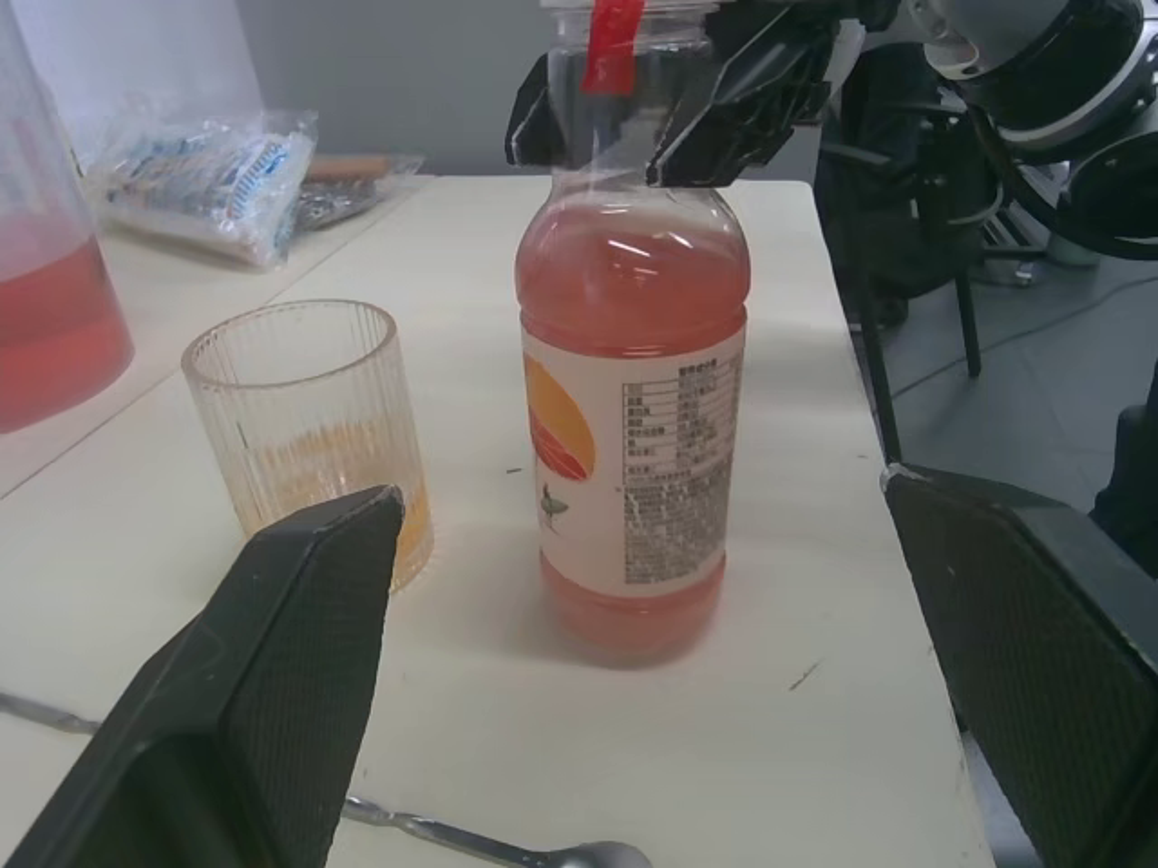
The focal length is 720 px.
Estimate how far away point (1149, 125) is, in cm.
27.5
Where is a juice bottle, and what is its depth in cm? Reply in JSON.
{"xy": [634, 272], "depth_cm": 17.3}
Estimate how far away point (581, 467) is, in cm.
20.1
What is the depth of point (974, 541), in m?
0.078
